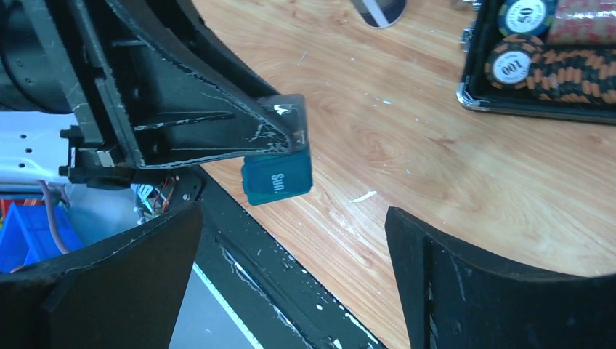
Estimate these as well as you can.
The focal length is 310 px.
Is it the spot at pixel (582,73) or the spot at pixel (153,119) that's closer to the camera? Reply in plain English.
It looks like the spot at pixel (153,119) is nearer.
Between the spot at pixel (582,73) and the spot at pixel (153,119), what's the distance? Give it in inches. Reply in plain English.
That's roughly 11.4in.
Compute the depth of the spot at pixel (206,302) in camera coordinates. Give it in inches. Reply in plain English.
Approximately 17.7in.
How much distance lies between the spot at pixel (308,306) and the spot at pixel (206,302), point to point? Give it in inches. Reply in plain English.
Looks like 6.7in.
